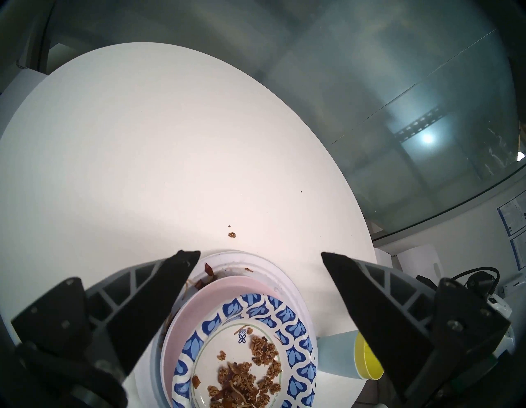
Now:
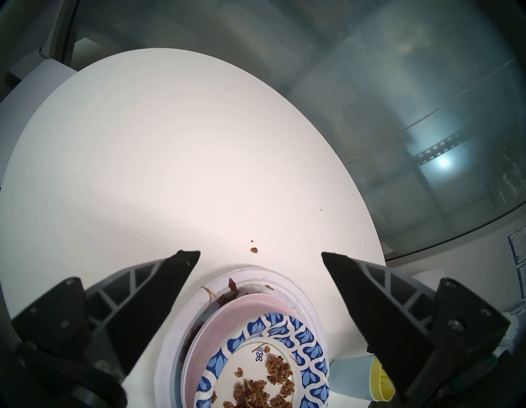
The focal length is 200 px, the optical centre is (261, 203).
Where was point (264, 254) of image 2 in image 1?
[243, 238]
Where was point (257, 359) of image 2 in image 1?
[240, 341]
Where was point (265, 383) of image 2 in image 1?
[251, 364]
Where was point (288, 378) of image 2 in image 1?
[274, 358]
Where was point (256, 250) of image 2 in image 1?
[233, 235]
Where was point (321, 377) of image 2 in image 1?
[306, 355]
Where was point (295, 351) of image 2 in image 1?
[278, 331]
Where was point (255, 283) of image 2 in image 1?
[233, 267]
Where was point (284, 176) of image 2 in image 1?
[261, 161]
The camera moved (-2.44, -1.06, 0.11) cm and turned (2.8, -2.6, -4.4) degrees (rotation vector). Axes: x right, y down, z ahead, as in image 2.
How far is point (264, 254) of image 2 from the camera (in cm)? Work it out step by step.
In image 1: (243, 238)
Lens distortion: small
With the camera's turn undone = (243, 238) rotated by (-2.8, 2.6, 4.4) degrees = (249, 247)
Disparity in x = 249 - 264 = -15 px
Pixels from centre = 249 - 261 = -12 px
Depth = (focal length · move right - pixels from centre · move ahead) / disparity = (200 · (-2.44) - (-12) · 0.11) / (-15) = (-488 - (-1.32)) / (-15) = -486.68 / (-15) = 32.4 cm
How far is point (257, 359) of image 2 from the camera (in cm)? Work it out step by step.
In image 1: (240, 341)
Lens distortion: too large to triangulate
Estimated depth ≈ 22.4 cm
